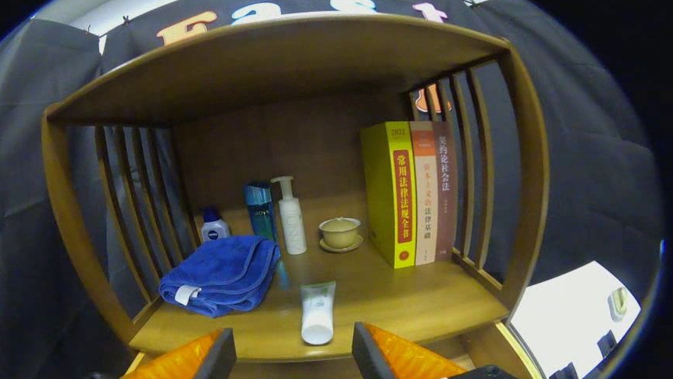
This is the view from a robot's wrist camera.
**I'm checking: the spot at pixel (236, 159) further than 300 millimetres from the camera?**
yes

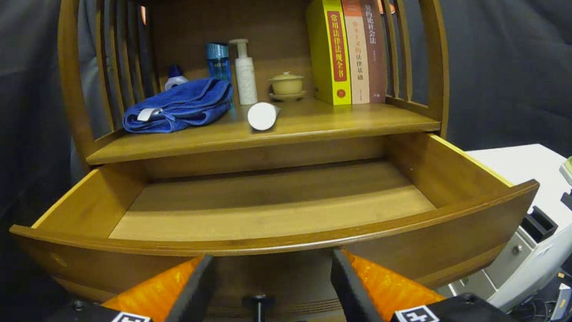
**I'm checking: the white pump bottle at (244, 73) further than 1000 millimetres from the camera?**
no

